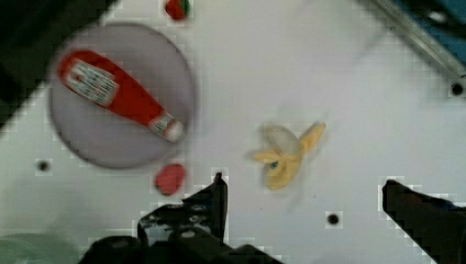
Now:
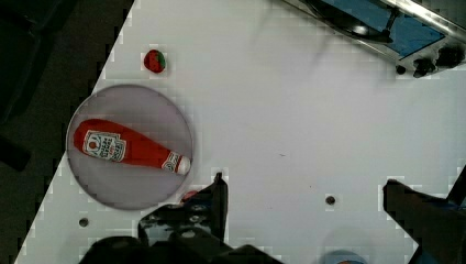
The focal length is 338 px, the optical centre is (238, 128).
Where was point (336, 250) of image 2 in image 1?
out of view
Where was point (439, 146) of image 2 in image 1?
hidden
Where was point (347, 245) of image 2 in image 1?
out of view
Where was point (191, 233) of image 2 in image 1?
on the gripper
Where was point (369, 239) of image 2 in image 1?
out of view
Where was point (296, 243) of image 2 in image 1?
out of view
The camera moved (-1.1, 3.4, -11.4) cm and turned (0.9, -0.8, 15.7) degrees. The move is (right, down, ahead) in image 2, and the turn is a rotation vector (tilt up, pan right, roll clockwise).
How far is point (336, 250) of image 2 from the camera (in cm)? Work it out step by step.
Same point in image 1: out of view, so can't triangulate
Estimated depth ~ 64.7 cm
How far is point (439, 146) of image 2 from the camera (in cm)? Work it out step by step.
Same point in image 1: hidden, so can't triangulate
Estimated depth ~ 66.2 cm
